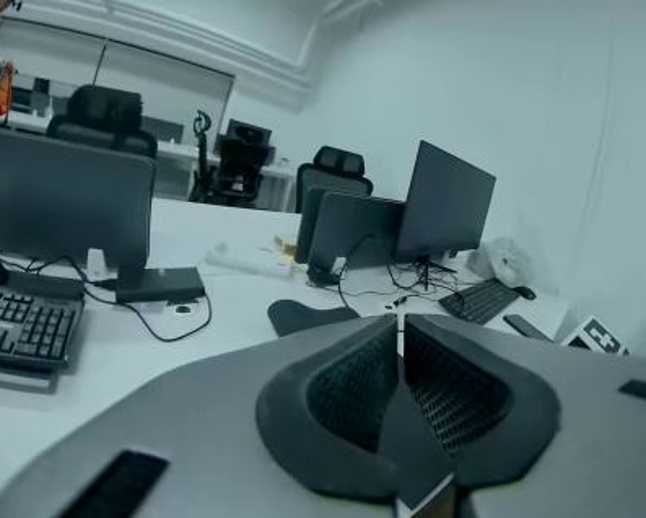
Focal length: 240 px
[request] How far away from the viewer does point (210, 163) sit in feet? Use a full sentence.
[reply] The range from the camera to point (210, 163) is 8.5 ft.
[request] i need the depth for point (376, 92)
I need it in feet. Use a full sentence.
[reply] The camera is separated from point (376, 92) by 6.2 ft.
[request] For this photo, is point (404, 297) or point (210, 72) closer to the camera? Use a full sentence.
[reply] For point (404, 297) versus point (210, 72), closer to the camera is point (404, 297).
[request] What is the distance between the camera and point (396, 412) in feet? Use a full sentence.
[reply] Looking through the camera, point (396, 412) is about 1.2 ft away.
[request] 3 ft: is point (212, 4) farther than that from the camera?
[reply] Yes
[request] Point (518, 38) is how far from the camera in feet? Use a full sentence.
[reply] Measured from the camera, point (518, 38) is 2.5 ft away.
